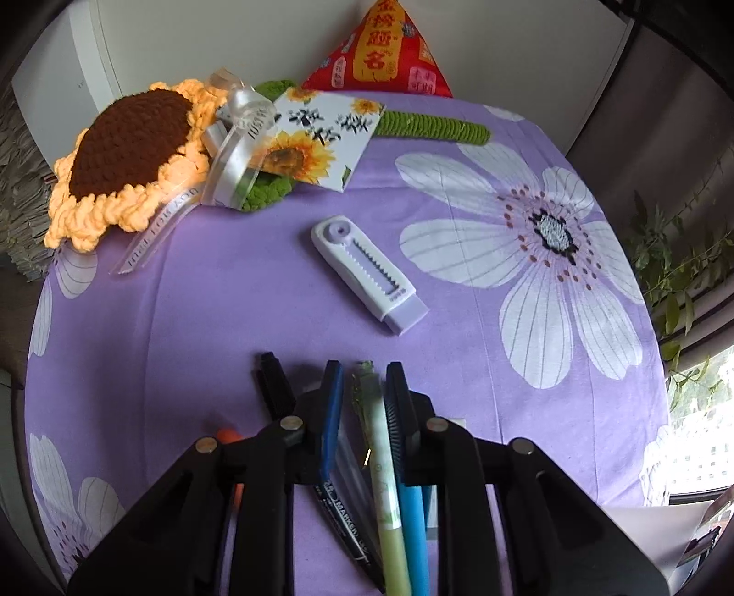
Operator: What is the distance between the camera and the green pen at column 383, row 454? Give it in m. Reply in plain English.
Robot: The depth is 0.105 m.
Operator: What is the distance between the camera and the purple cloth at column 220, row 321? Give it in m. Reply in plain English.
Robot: The depth is 0.137 m.
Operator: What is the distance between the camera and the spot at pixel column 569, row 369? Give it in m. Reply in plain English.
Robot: The depth is 0.141 m.
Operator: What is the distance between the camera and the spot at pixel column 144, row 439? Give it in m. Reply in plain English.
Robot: The depth is 0.103 m.
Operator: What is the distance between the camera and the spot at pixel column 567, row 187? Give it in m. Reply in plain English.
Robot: The depth is 0.218 m.
